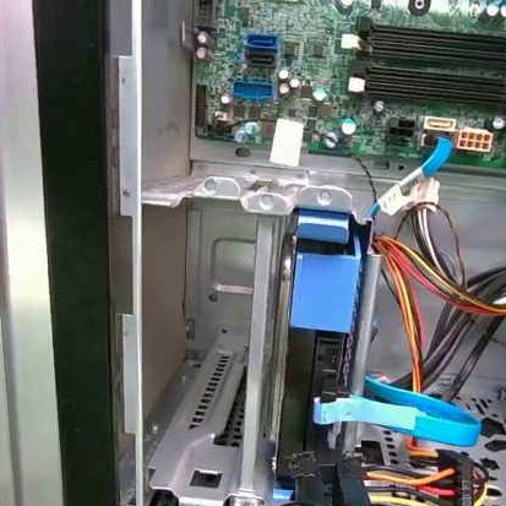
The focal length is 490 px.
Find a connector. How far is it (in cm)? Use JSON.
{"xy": [471, 140], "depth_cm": 26.9}
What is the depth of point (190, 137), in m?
0.291
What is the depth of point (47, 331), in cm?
34.8
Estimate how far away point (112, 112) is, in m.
0.137
